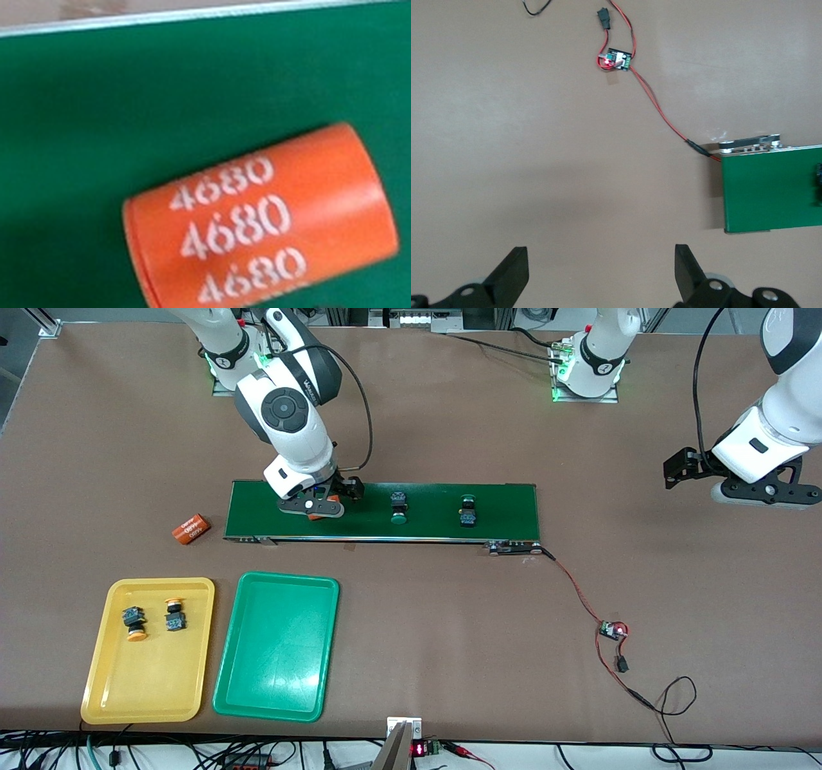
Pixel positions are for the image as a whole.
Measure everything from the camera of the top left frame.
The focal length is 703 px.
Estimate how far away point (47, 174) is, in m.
0.25
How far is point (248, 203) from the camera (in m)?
0.23
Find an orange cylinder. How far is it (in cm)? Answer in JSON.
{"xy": [261, 225], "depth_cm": 22.3}
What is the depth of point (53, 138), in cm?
25.0
